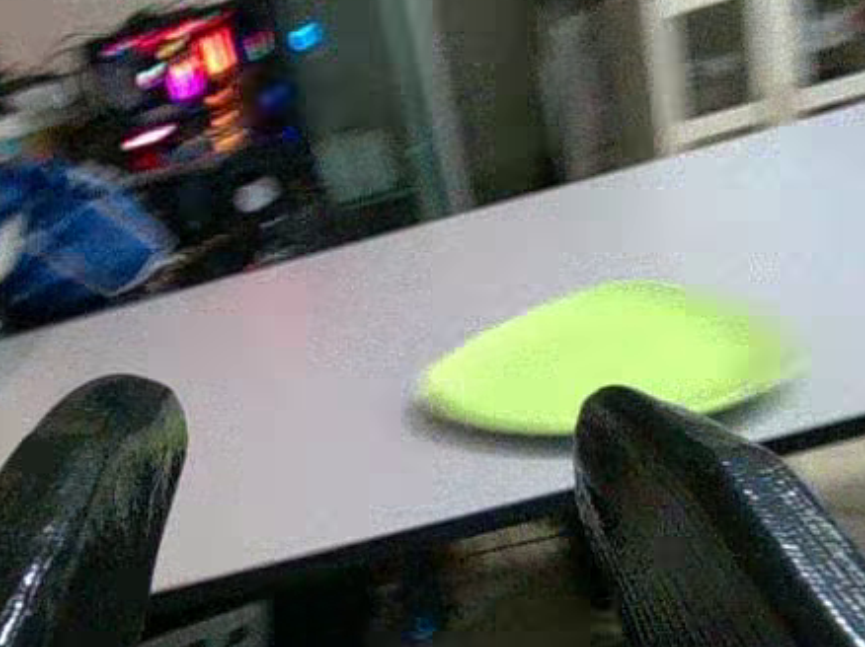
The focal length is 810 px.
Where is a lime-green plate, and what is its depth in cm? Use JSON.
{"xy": [484, 385], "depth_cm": 52.7}
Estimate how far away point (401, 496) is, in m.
0.438
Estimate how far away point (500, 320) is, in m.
0.643
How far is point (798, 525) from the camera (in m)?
0.068
